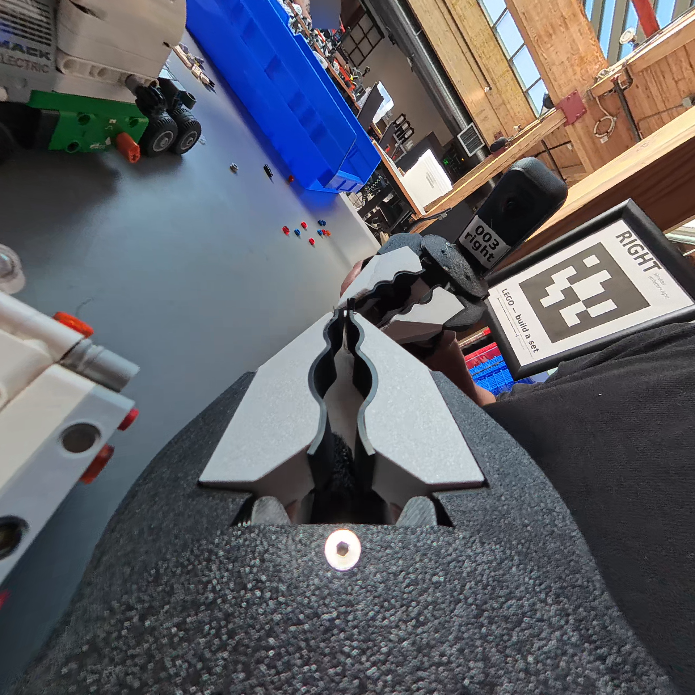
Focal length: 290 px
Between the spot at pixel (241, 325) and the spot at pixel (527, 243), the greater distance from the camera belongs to the spot at pixel (527, 243).
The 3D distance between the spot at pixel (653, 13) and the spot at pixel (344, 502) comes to 543.4 centimetres.
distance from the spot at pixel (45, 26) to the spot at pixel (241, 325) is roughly 13.8 centimetres
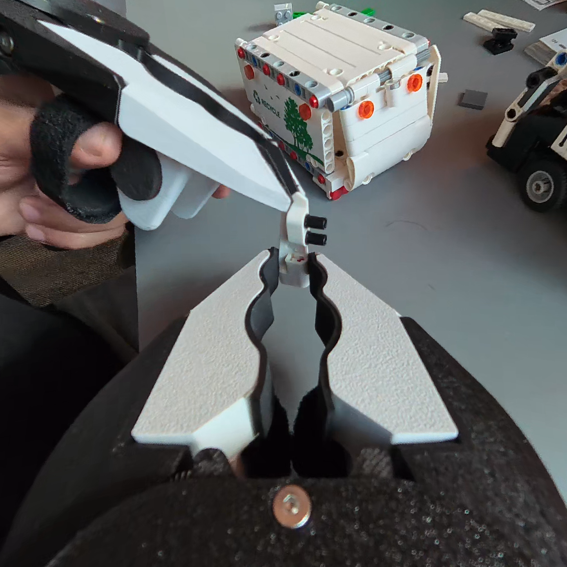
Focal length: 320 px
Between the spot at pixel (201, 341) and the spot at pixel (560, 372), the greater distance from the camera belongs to the spot at pixel (560, 372).
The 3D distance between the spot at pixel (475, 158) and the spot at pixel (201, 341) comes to 21.7 centimetres.
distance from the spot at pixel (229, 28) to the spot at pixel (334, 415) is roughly 38.4 centimetres
